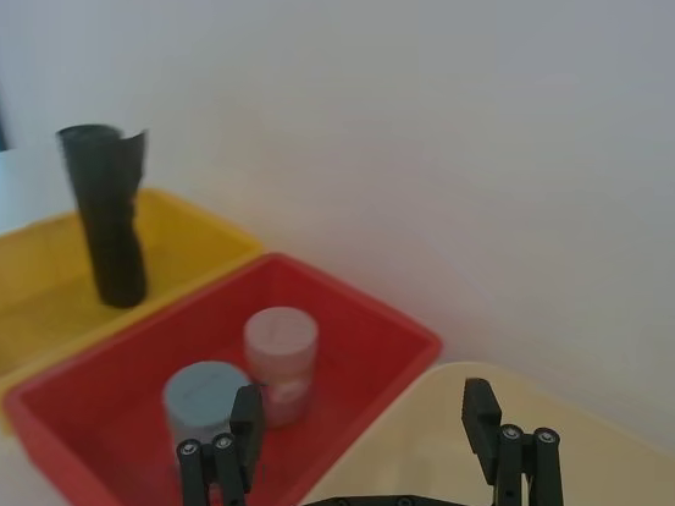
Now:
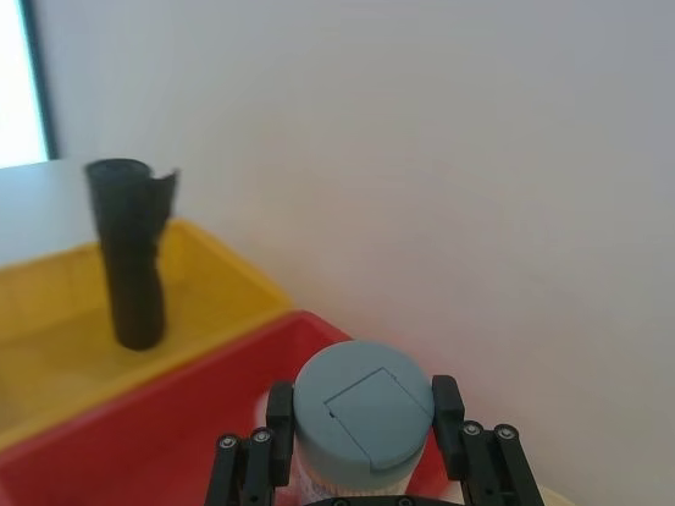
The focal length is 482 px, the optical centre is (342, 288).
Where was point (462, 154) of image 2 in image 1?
[342, 93]
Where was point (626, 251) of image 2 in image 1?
[476, 149]
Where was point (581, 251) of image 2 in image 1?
[445, 156]
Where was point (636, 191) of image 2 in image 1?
[475, 98]
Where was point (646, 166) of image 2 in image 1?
[478, 77]
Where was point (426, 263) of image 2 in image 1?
[328, 197]
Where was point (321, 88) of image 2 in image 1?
[212, 53]
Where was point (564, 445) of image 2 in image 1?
[460, 325]
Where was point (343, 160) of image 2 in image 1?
[242, 118]
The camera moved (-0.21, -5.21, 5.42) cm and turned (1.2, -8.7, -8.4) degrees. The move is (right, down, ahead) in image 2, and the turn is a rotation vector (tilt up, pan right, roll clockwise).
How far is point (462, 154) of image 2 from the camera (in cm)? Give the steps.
Same point in image 1: (342, 93)
Lens distortion: small
With the camera's turn undone = (342, 93) rotated by (-1.2, 8.7, 8.4) degrees = (443, 109)
Shift in y = 109 - 154 = -45 px
Pixels from centre = 109 - 288 = -179 px
Depth = (focal length * move down - pixels from centre * move ahead) / shift = (482 * (-5.21) - (-179) * 5.42) / (-45) = (-2511.22 - (-970.18)) / (-45) = -1541.04 / (-45) = 34.2 cm
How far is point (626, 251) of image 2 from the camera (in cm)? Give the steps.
Same point in image 1: (476, 149)
Lens distortion: small
With the camera's turn undone = (476, 149) rotated by (-1.2, 8.7, 8.4) degrees = (577, 180)
Shift in y = 180 - 251 = -71 px
Pixels from centre = 180 - 288 = -108 px
Depth = (focal length * move down - pixels from centre * move ahead) / shift = (482 * (-5.21) - (-108) * 5.42) / (-71) = (-2511.22 - (-585.36)) / (-71) = -1925.86 / (-71) = 27.1 cm
